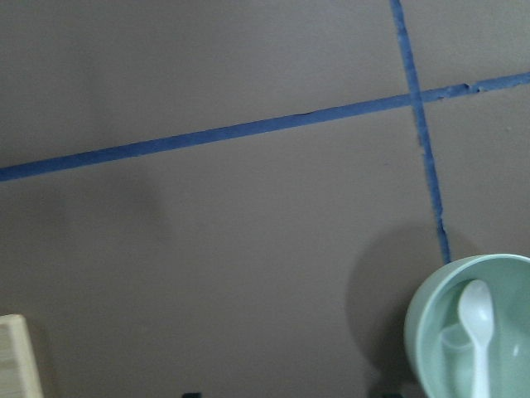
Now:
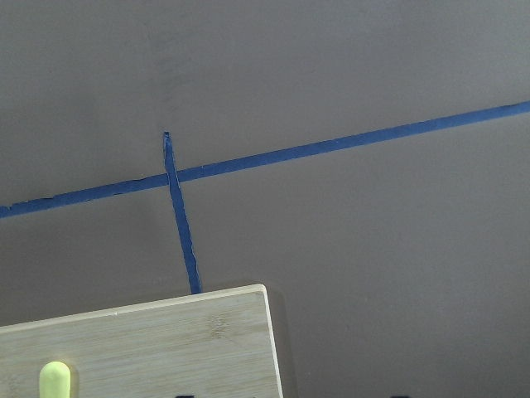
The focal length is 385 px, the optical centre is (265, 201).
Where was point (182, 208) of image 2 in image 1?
out of view
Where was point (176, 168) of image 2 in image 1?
out of view
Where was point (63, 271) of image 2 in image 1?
out of view
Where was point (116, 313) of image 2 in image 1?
out of view
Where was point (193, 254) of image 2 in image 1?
out of view
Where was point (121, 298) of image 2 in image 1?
out of view
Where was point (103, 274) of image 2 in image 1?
out of view
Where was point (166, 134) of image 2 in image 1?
out of view
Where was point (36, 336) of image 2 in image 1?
out of view
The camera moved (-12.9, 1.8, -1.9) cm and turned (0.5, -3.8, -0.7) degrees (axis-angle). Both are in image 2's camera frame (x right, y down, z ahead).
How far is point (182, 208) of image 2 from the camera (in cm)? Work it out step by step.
Match in image 1: out of view, so can't triangulate
Estimated depth ≈ 32.1 cm
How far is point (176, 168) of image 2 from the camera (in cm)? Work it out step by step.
Match in image 1: out of view, so can't triangulate
Estimated depth ≈ 32.1 cm
